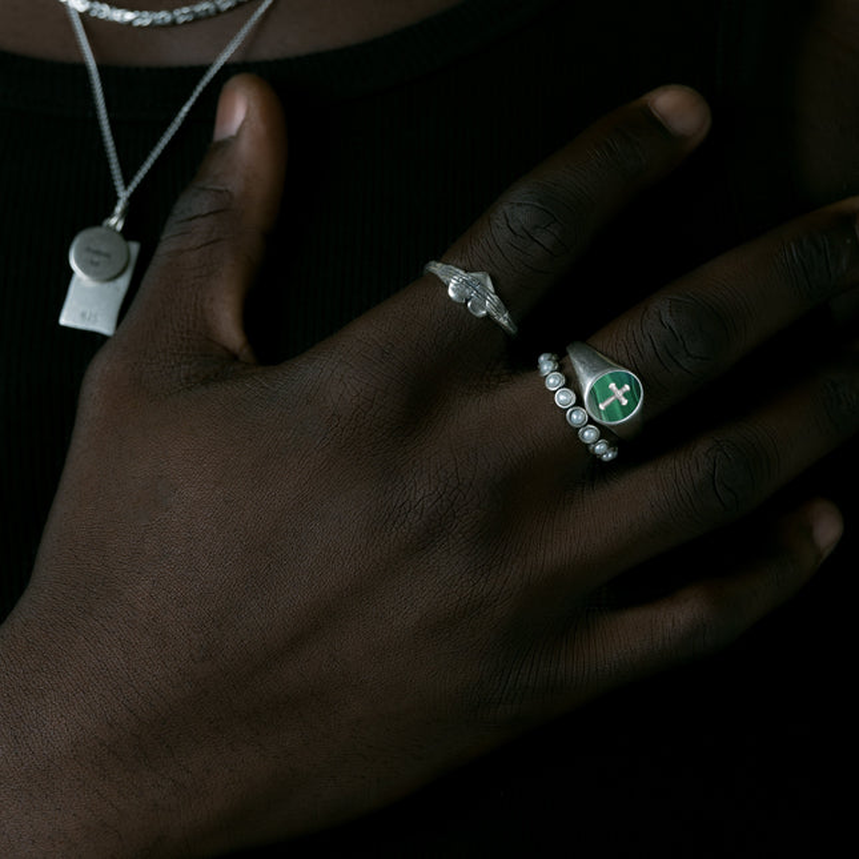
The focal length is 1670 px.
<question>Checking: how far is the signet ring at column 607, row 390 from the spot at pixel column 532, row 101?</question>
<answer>Approximately 2.9 in.</answer>
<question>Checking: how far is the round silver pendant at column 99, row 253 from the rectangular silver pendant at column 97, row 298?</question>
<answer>Approximately 0.4 in.</answer>
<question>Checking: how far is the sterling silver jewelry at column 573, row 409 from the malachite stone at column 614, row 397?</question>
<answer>Approximately 0.3 in.</answer>
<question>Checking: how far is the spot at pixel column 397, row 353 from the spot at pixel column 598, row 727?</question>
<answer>Approximately 3.6 in.</answer>
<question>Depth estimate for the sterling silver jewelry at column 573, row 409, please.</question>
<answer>Approximately 11.7 in.</answer>
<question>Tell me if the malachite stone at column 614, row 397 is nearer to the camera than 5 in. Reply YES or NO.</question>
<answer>NO.</answer>
